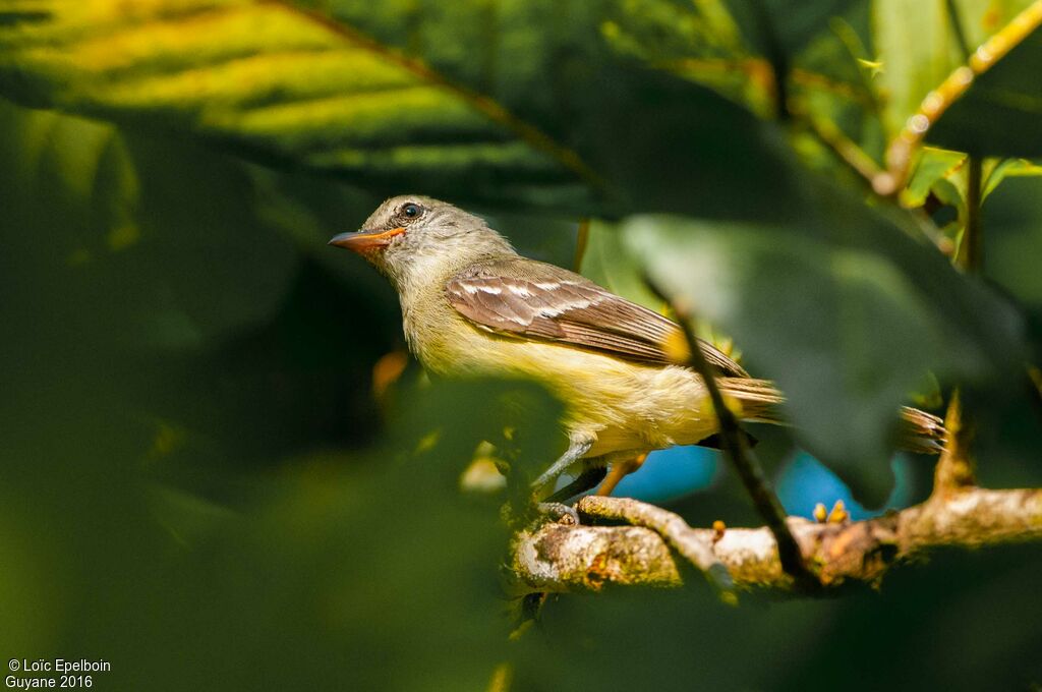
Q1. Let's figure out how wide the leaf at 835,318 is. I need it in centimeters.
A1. About 4.0 cm across.

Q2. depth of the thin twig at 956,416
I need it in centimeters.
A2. It's about 33.7 cm away.

